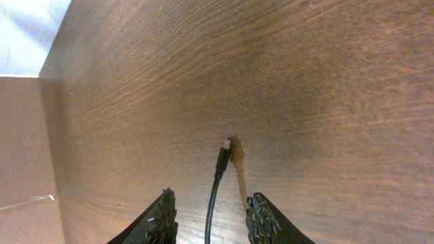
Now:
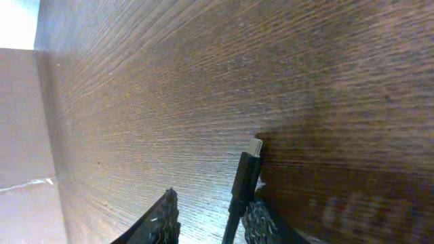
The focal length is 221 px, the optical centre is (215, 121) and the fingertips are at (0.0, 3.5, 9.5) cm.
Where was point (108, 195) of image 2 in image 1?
[122, 195]
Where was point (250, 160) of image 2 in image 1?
[224, 151]
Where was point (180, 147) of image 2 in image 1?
[183, 149]
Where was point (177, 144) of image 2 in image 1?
[179, 149]
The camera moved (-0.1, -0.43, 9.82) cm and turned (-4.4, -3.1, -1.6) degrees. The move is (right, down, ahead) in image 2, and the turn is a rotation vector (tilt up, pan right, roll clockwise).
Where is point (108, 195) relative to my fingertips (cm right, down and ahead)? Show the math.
Match in image 1: (122, 195)
Lens distortion: small
Without the rotation = (122, 195) rotated by (4.4, 3.1, 1.6) degrees = (136, 173)
Disparity in x = 136 − 108 = 28 px
Pixels from centre = 136 − 215 = -79 px
Depth = (focal length × move right − pixels from centre × move ahead) ÷ disparity = (221 × (-0.1) − (-79) × 9.82) ÷ 28 = (-22.1 − (-775.78)) ÷ 28 = 753.68 ÷ 28 = 26.9 cm
Right of the camera = (x − centre x) × depth ÷ focal length = (108 − 215) × 26.9 ÷ 221 = -13.0 cm
Down from the camera = (y − centre y) × depth ÷ focal length = (195 − 121) × 26.9 ÷ 221 = 9.0 cm
From the fingertips = (right, down, depth) − fingertips = (-13.0, 9.0, 26.9) − (0.0, 3.5, 9.5) = (-13.0, 5.5, 17.4) cm
Between the fingers? no
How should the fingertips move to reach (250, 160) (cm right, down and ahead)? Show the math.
Match in image 1: (224, 151)
Lens distortion: small
Without the rotation = (224, 151) rotated by (4.4, 3.1, 1.6) degrees = (235, 134)
Disparity in y = 134 − 160 = -26 px
Pixels from centre = 134 − 121 = 13 px
Depth = (focal length × move down − pixels from centre × move ahead) ÷ disparity = (221 × (-0.43) − 13 × 9.82) ÷ (-26) = (-95.03 − 127.66) ÷ (-26) = -222.69 ÷ (-26) = 8.6 cm
Right of the camera = (x − centre x) × depth ÷ focal length = (250 − 215) × 8.6 ÷ 221 = 1.4 cm
Down from the camera = (y − centre y) × depth ÷ focal length = (160 − 121) × 8.6 ÷ 221 = 1.5 cm
From the fingertips = (right, down, depth) − fingertips = (1.4, 1.5, 8.6) − (0.0, 3.5, 9.5) = (1.4, -2.0, -0.9) cm
Between the fingers? no
